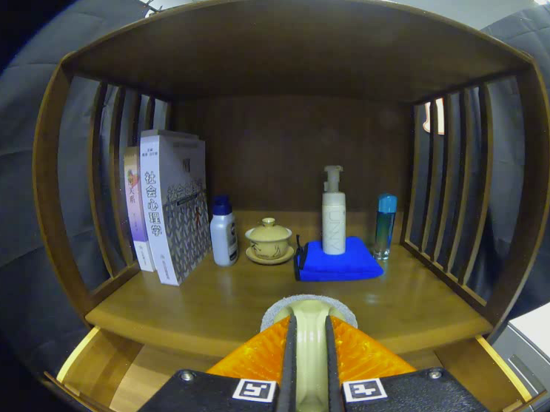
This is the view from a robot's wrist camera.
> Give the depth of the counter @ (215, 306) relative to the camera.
It's about 28.5 centimeters away.
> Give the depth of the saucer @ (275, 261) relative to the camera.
It's about 39.8 centimeters away.
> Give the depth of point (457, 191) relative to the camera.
It's about 28.2 centimeters away.
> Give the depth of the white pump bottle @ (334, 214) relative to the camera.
It's about 41.0 centimeters away.
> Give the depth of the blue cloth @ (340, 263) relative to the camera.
It's about 36.5 centimeters away.
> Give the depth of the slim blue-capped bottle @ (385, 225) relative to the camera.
It's about 39.7 centimeters away.
